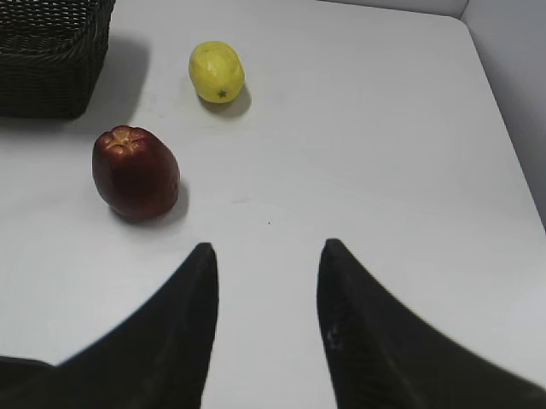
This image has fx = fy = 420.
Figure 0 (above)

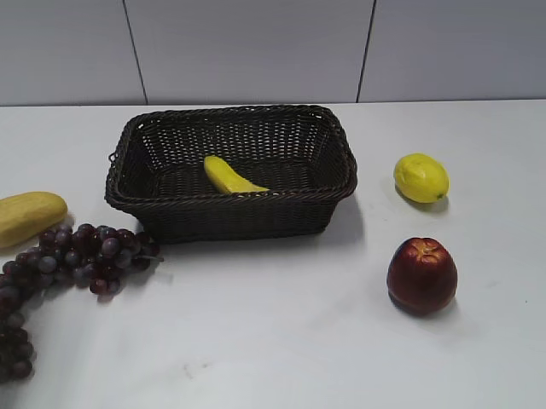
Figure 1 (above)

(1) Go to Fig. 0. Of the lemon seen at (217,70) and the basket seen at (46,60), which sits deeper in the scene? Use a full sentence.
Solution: Of the lemon seen at (217,70) and the basket seen at (46,60), the camera is farther from the lemon.
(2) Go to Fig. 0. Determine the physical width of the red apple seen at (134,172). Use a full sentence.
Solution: The estimated width of the red apple seen at (134,172) is 74 mm.
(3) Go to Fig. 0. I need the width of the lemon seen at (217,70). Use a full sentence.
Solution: The breadth of the lemon seen at (217,70) is about 62 mm.
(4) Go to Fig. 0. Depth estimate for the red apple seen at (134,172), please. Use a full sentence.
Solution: In camera coordinates, the red apple seen at (134,172) has a depth of 367 mm.
